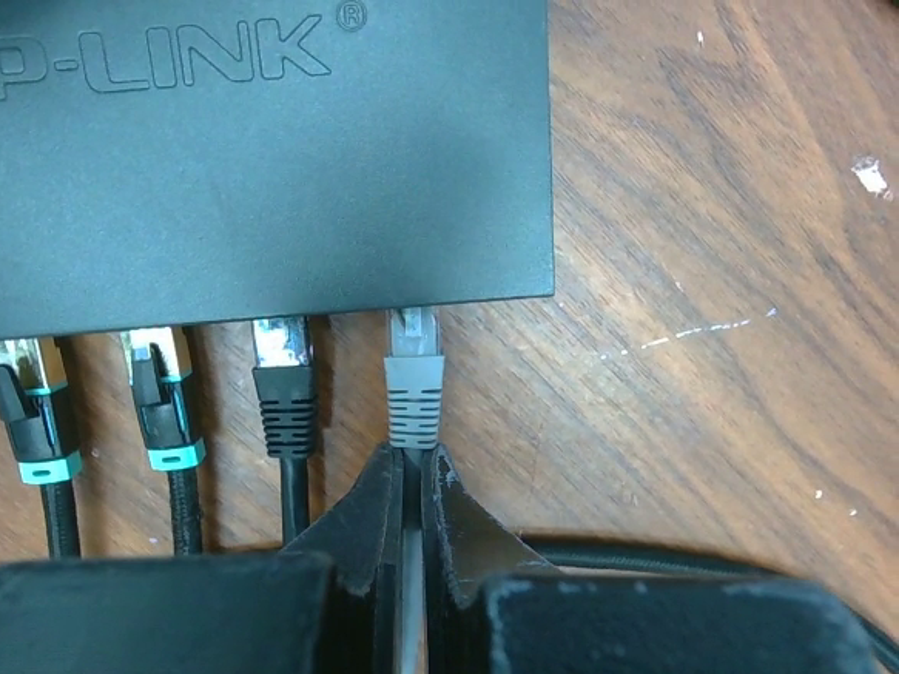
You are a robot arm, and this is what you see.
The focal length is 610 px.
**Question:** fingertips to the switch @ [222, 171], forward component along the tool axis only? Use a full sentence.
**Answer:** Measured along the approach axis, the fingertips are short of the switch @ [222, 171] by 0.020 metres.

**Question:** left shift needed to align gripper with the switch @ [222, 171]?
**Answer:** Yes.

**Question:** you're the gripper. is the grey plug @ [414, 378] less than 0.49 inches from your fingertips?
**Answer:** No.

